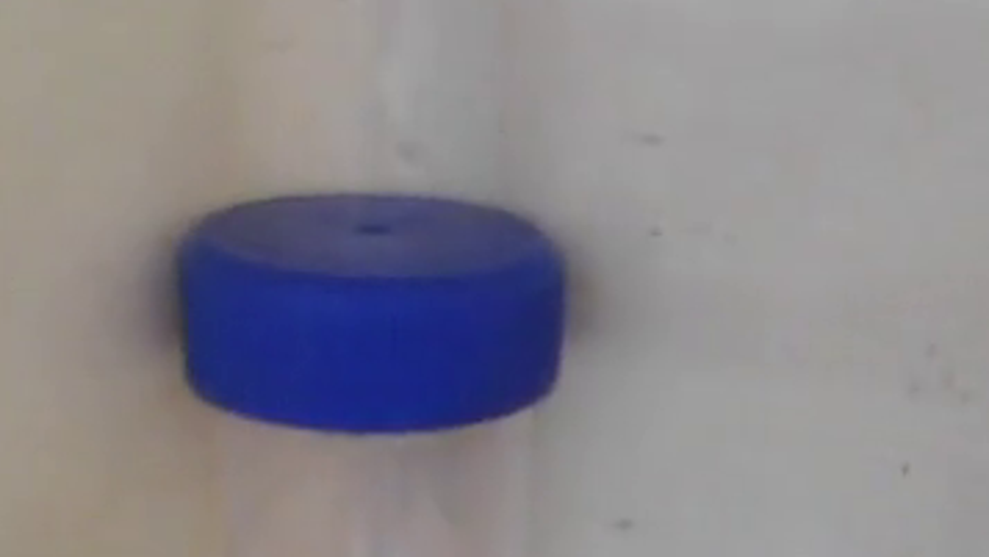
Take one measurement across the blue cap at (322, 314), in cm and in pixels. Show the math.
Real size ≈ 3.3 cm
Endpoints: (181, 314), (563, 314)
Apparent size = 563 - 181 = 382 px
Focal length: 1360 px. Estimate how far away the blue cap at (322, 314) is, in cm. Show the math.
Depth = focal length * real size / apparent size = 1360 * 3.3 / 382 = 11.7 cm
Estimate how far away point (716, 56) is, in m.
0.124
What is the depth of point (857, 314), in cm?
12.7
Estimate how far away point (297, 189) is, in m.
0.137
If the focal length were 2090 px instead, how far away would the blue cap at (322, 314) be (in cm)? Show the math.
Depth = focal length * real size / apparent size = 2090 * 3.3 / 382 = 18.1 cm
